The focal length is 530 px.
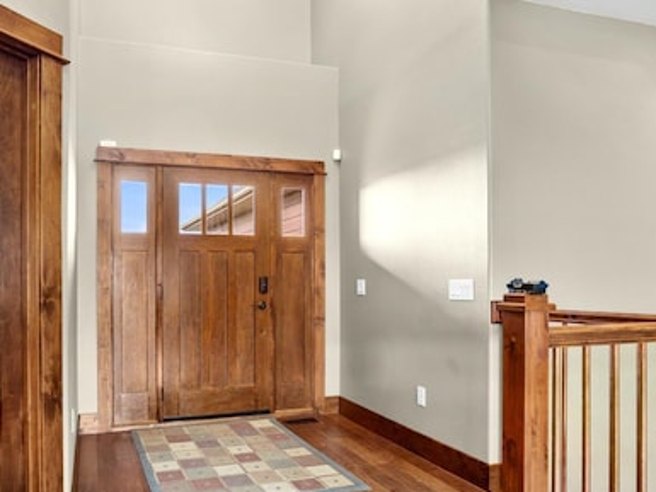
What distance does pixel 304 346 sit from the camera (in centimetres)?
450

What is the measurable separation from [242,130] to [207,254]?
108cm

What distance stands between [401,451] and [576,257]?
163 cm

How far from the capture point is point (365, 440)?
12.4 feet

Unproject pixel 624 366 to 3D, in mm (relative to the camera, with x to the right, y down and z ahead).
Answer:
(1772, 746, 3425)

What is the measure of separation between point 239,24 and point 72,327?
329cm

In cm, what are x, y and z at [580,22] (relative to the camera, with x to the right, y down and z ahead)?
(148, -132, 348)

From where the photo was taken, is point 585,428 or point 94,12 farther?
point 94,12

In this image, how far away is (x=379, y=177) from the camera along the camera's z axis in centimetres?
403

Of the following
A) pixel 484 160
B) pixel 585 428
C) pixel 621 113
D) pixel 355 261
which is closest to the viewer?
pixel 585 428

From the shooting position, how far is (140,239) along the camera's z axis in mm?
4015

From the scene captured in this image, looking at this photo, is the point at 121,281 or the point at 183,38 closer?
the point at 121,281

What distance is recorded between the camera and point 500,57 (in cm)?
317

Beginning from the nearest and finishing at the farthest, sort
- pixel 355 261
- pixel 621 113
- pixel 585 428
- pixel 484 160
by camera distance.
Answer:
pixel 585 428 < pixel 484 160 < pixel 621 113 < pixel 355 261

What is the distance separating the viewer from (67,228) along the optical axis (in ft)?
7.31

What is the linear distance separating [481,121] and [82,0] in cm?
344

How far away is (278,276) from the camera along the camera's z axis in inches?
174

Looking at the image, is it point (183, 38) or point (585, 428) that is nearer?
point (585, 428)

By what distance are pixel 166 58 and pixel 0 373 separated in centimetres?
313

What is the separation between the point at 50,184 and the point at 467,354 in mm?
2340

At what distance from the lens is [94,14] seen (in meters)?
4.38

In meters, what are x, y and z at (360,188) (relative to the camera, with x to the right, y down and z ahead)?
(0.24, -0.45, 4.30)

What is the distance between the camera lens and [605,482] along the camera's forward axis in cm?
323
